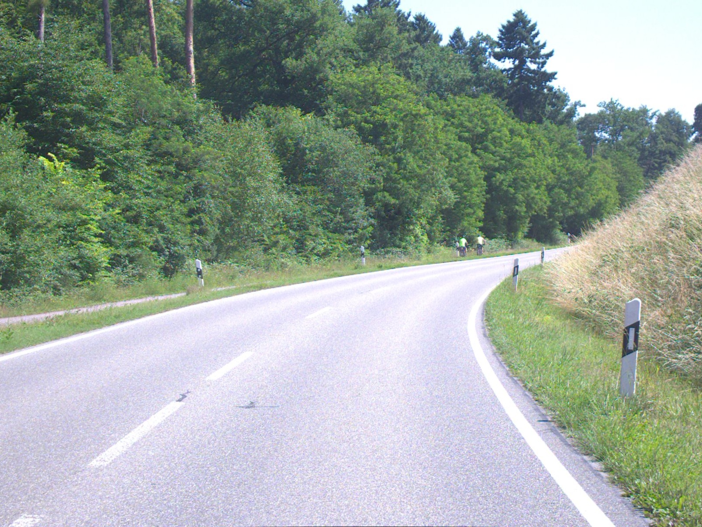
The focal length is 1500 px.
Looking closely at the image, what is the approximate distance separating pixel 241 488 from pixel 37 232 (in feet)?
120

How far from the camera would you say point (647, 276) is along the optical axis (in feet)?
83.2

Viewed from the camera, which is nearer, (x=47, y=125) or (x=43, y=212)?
(x=43, y=212)

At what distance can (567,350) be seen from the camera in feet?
59.2

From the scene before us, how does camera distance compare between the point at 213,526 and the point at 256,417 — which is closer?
the point at 213,526

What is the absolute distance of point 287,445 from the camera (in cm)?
1106

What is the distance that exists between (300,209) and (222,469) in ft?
208

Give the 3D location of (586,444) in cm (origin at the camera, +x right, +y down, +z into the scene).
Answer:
(176, 134, 1123)

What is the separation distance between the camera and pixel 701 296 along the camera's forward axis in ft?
62.2

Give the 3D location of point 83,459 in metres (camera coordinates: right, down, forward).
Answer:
(-1.84, 1.34, 10.37)

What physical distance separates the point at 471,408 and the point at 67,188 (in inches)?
1563

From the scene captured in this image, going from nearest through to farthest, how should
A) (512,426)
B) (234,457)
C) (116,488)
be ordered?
1. (116,488)
2. (234,457)
3. (512,426)

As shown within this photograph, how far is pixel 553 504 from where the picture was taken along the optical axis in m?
8.65

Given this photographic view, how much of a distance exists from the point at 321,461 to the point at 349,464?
0.22 meters

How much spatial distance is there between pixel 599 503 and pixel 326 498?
1598mm

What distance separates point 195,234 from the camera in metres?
60.4

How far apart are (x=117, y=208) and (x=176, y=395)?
40.2 meters

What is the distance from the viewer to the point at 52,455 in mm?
10463

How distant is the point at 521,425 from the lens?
12332mm

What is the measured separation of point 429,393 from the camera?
14844mm

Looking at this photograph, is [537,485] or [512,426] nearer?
[537,485]

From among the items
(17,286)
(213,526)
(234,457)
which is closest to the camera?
(213,526)

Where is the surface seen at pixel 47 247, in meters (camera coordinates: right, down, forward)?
(-9.24, -0.49, 45.81)
